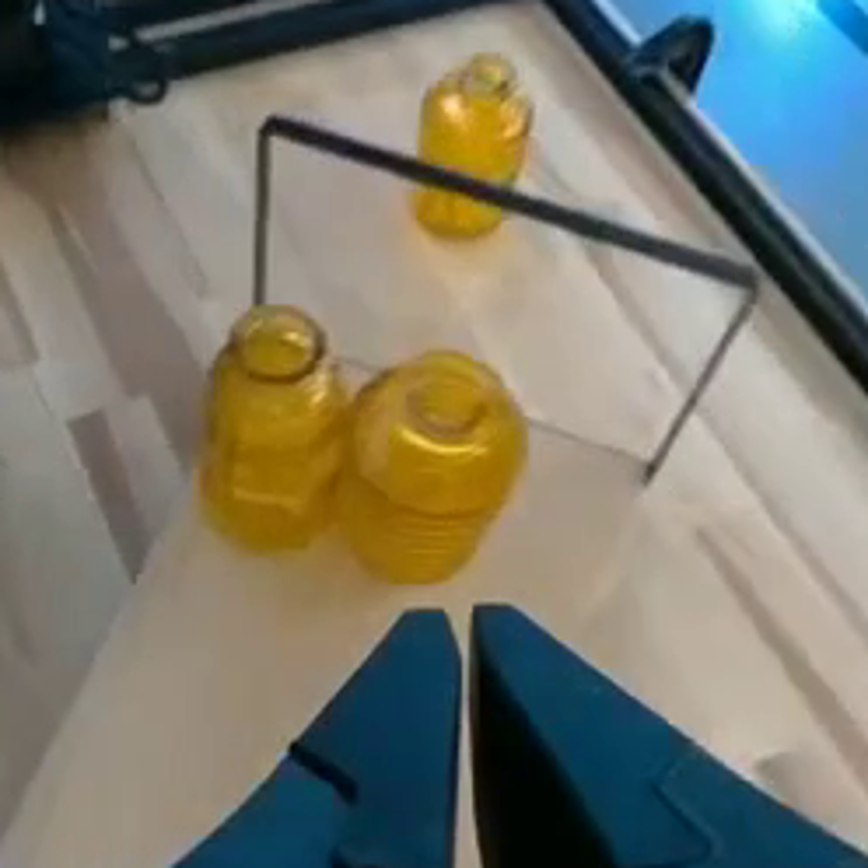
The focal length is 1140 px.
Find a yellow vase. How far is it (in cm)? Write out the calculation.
Position in the image: (439, 435)
Endpoints: (349, 452), (514, 484)
Size in the image = √((514 - 349)² + (484 - 452)²) = 168 px
True size ≈ 6.5 cm
Depth = focal length × true size / size in the image = 1140 × 6.5 / 168 = 44.1 cm
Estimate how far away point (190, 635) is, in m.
0.476
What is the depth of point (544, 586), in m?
0.502
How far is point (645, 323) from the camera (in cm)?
64.4
